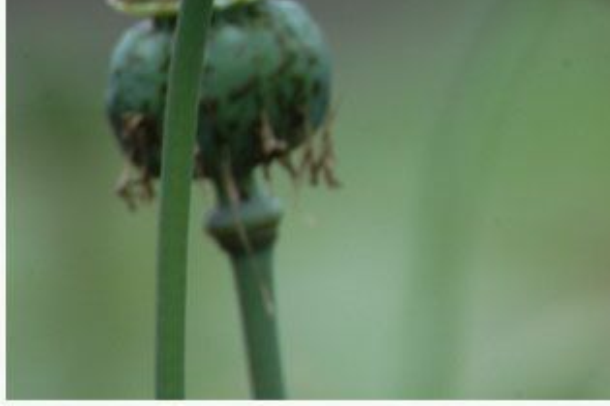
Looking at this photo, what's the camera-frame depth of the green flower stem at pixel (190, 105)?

526 millimeters

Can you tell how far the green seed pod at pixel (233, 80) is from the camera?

571 millimeters

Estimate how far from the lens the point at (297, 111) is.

575 millimeters

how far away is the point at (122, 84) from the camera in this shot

574 millimeters

